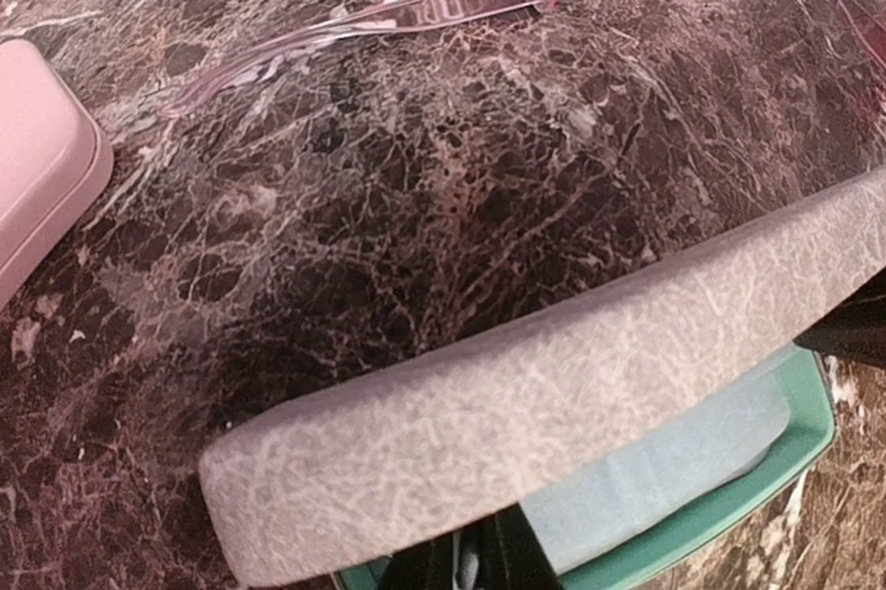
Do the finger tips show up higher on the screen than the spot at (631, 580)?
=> yes
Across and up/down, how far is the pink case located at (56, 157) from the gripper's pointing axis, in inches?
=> 4.5 inches to the left / 2.5 inches up
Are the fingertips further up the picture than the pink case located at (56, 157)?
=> no
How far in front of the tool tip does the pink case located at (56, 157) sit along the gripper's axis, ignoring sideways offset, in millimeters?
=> approx. 45 millimeters
